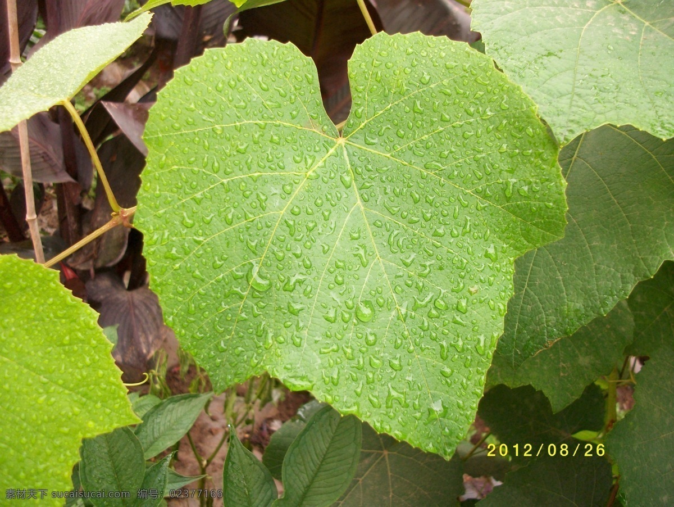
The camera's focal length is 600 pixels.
(1) What depth would a depth sensor at the camera report for the thin branch near 92,154? (Unit: centimeters)
Solution: 23.0 centimeters
